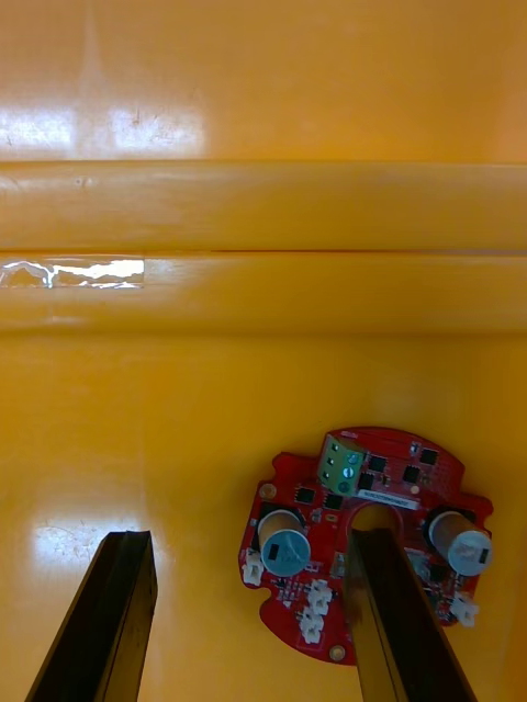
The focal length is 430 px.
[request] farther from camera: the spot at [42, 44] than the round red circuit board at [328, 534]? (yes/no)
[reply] No.
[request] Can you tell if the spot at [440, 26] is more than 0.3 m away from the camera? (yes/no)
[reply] No.
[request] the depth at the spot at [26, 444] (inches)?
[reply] 6.0
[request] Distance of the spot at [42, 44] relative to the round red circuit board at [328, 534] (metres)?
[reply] 0.183
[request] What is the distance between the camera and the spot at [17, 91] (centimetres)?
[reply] 12.7
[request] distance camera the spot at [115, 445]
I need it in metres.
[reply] 0.154
